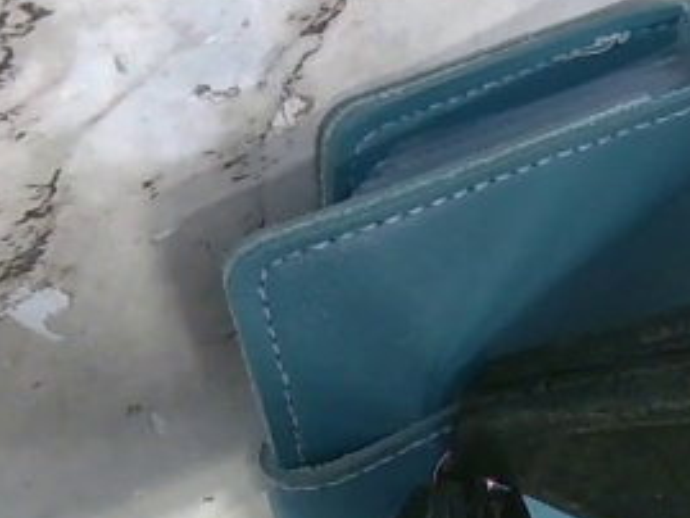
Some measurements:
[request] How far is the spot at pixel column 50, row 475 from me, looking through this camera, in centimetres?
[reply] approx. 13.0 centimetres
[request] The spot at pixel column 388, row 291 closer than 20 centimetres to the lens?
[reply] yes
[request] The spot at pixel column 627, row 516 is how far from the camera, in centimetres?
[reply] approx. 13.5 centimetres
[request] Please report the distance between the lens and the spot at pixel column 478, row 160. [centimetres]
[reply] approx. 11.9 centimetres
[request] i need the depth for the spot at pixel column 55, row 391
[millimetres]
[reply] approx. 123 millimetres
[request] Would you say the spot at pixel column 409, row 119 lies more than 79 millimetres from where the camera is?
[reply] yes
